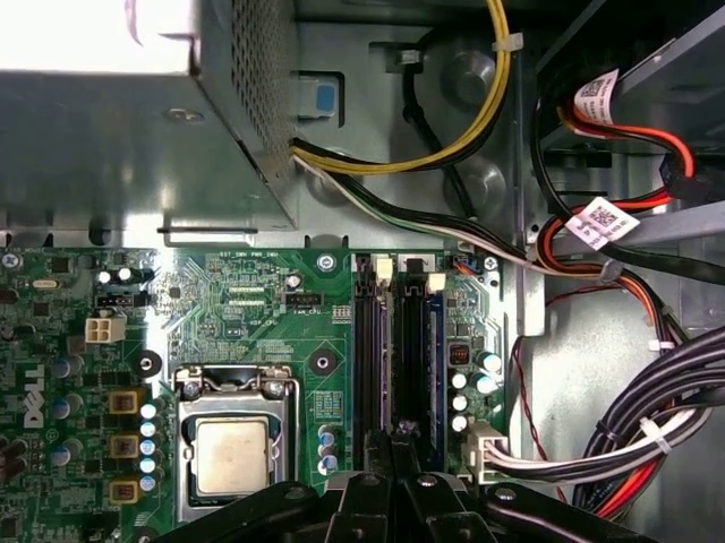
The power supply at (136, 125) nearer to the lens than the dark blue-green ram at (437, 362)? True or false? True.
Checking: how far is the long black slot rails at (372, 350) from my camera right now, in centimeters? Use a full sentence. Seen from the camera, the long black slot rails at (372, 350) lies at a depth of 19.3 cm.
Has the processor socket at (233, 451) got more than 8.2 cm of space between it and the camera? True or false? True.
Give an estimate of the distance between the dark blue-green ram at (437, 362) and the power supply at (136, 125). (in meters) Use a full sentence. The distance from the dark blue-green ram at (437, 362) to the power supply at (136, 125) is 0.132 m.
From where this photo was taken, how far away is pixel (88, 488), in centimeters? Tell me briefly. The camera sees pixel (88, 488) at a depth of 18.8 cm.
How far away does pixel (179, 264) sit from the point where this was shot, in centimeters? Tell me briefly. Pixel (179, 264) is at a depth of 19.4 cm.
